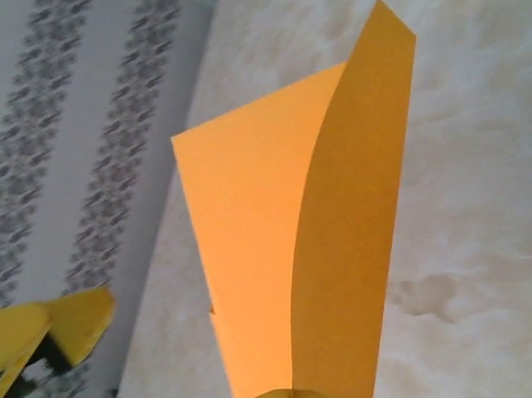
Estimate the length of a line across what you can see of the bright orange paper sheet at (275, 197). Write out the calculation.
Real size ≈ 6.6 cm
Opposite edges: (184, 187), (394, 212)
Apparent size = √((394 - 184)² + (212 - 187)²) = 211 px
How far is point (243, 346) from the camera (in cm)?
13.0
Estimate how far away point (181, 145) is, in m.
0.139
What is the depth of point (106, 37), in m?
0.679
